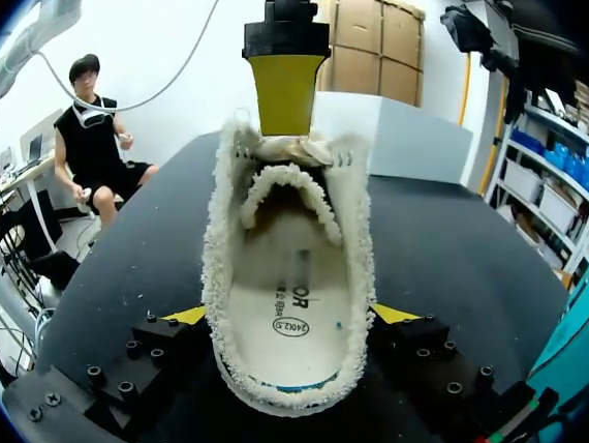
how far away is the pale insole at x=293, y=295 from the camera in this shot
Measure in cm. Round it.
Answer:
11 centimeters
Which of point x=240, y=361 and point x=445, y=137 is at the front, depth-wise?
Answer:
Point x=240, y=361
Depth reading at point x=357, y=346 in cm? Round it.
Answer:
8 centimeters
Camera distance of point x=150, y=105 in cm? Round it.
Answer:
117 centimeters
What is the depth value of point x=420, y=116 in cm? Round it.
Answer:
32 centimeters
Please determine how far apart point x=445, y=137 and the pale insole at x=293, y=295 are. Measure in cm. Round it.
Answer:
45 centimeters
Estimate depth: point x=360, y=77. Measure in cm. Round it.
Answer:
117 centimeters
How far does point x=380, y=389 lie from the point of view of this shot in cm? Round it.
Answer:
9 centimeters
